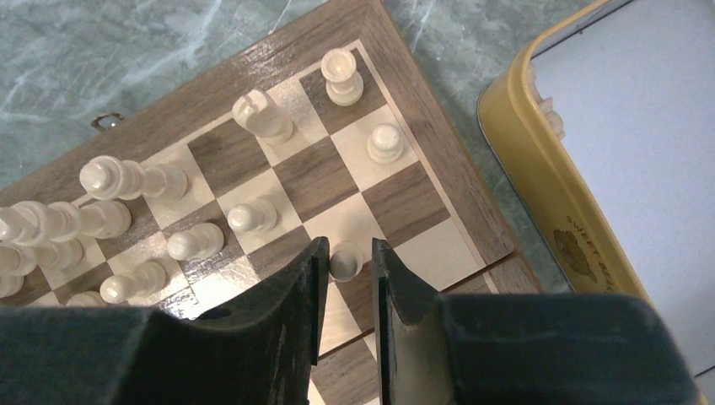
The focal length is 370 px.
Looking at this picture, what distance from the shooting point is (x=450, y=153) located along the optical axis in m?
0.167

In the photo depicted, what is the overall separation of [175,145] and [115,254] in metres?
0.060

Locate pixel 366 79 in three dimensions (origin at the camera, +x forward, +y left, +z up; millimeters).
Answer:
(169, -1, 56)

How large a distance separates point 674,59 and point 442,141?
0.133m

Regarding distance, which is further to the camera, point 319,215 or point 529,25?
point 529,25

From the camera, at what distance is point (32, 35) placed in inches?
7.93

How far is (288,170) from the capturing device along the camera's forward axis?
0.171 m

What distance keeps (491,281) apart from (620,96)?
0.118 metres

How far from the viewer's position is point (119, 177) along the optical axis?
0.424 feet

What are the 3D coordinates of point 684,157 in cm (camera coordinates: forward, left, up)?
(18.5, -16.4, 2.2)

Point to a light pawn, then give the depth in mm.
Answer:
(346, 259), 146 mm

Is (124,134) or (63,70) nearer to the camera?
(124,134)

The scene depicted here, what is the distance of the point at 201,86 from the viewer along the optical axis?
0.567 feet

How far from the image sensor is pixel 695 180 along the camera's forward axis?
0.608 ft

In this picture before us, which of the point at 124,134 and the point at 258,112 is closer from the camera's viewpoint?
the point at 258,112

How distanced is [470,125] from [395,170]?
5.5 centimetres

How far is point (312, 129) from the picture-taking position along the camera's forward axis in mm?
170

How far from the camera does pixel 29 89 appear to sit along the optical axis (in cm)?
20.2
